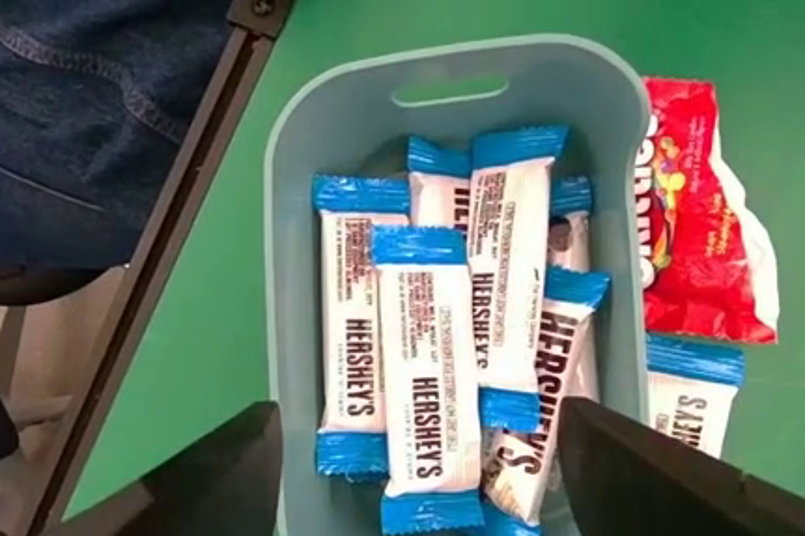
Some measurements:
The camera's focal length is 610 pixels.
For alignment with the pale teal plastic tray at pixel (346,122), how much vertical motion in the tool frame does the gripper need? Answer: 5.2 cm up.
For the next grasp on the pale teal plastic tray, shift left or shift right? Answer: Left!
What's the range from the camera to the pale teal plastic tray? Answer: I'd estimate 18.8 cm.
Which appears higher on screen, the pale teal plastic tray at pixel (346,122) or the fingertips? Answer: In the image, the pale teal plastic tray at pixel (346,122) appears higher than the fingertips.
